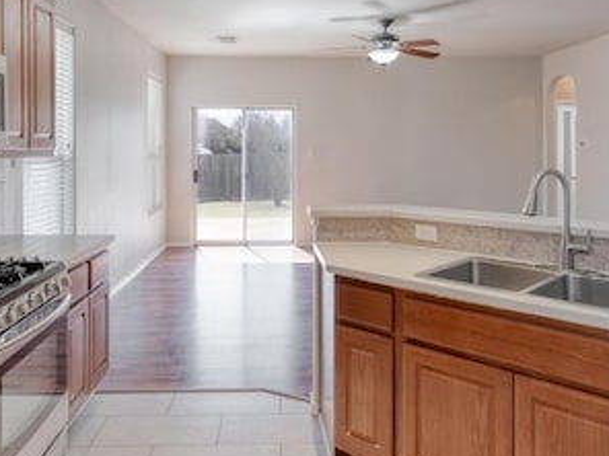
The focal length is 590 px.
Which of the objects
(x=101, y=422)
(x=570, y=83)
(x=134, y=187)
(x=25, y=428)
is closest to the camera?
(x=25, y=428)

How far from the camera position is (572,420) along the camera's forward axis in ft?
6.51

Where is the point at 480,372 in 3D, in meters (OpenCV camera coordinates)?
(0.61, 0.50, 2.18)

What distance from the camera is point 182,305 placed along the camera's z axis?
5378 mm

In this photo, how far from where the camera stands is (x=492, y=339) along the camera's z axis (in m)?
2.13

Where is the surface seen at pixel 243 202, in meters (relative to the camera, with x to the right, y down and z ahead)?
(-0.88, -0.40, 8.37)

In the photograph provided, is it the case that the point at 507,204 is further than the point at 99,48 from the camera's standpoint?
Yes

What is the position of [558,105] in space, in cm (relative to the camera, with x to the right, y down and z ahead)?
(361, -178, 837)

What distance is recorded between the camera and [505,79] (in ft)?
27.6

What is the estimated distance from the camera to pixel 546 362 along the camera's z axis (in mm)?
2018

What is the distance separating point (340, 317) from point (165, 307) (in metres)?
3.03

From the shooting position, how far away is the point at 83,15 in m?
4.41

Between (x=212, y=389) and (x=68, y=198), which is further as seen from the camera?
(x=68, y=198)

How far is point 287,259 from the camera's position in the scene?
7401 mm

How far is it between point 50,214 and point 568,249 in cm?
336

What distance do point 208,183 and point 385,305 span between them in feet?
20.4

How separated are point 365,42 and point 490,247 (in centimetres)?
454

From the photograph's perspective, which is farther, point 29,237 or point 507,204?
point 507,204

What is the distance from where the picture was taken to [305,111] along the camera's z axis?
823 centimetres

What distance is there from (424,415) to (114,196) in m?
4.04

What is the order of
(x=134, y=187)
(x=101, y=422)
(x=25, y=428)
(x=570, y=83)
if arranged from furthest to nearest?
(x=570, y=83) → (x=134, y=187) → (x=101, y=422) → (x=25, y=428)

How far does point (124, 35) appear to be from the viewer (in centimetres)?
569

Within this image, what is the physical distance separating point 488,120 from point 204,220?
171 inches
